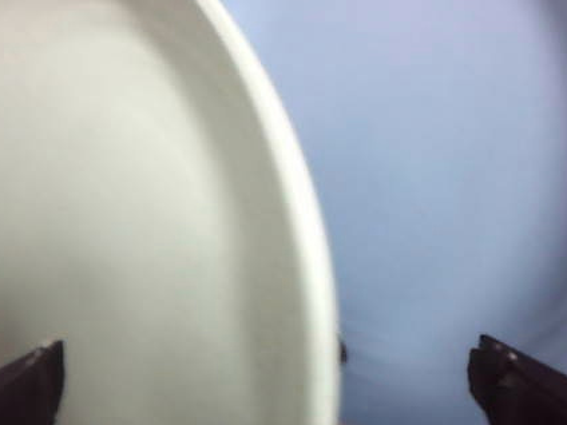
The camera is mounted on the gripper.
- Say whether the arm needs to shift left or right to align with the light blue plate at (479, 71).
A. right
B. left
- A
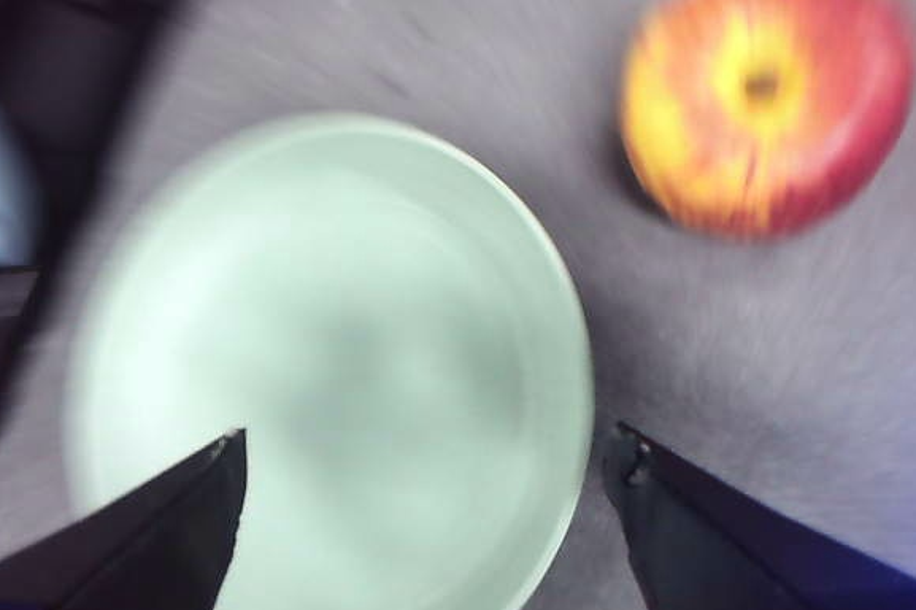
- Say whether the arm needs to shift left or right to align with the green plate at (338, 291).
A. right
B. left
- B
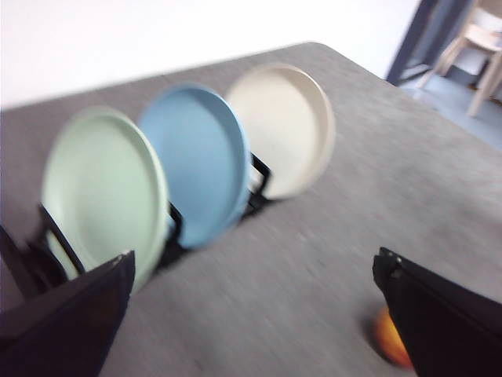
- Say whether the arm needs to shift left or right to align with the green plate at (105, 188).
A. left
B. right
- A
